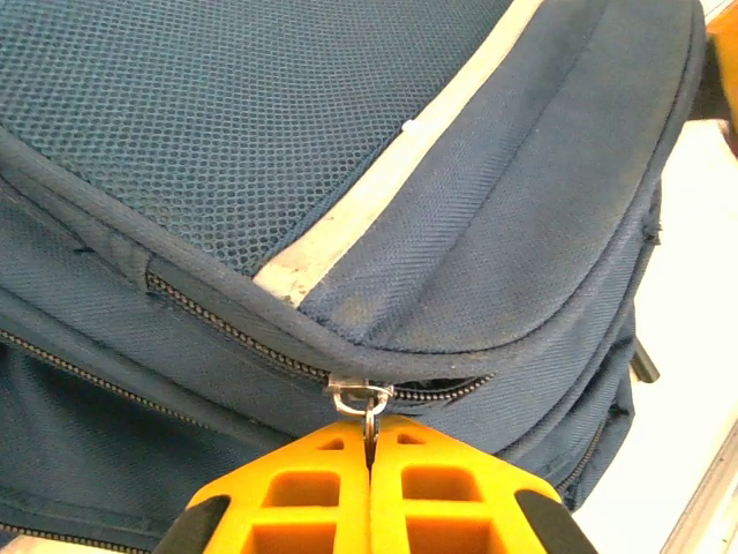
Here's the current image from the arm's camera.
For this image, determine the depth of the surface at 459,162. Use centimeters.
11 cm
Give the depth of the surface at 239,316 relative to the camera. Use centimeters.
8 cm
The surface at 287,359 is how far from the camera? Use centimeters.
8 cm
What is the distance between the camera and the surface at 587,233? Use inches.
4 in
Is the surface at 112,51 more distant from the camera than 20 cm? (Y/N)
N
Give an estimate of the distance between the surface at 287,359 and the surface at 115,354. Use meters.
0.04 m
